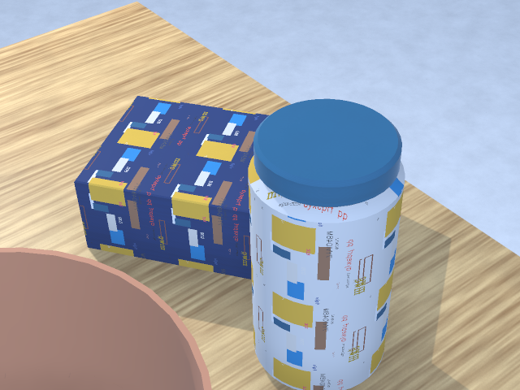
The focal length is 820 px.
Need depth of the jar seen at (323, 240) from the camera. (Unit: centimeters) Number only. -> 37.1
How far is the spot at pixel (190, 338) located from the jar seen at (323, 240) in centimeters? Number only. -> 7.8
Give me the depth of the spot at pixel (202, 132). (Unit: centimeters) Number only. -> 54.4
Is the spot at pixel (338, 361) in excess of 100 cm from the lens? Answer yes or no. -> no
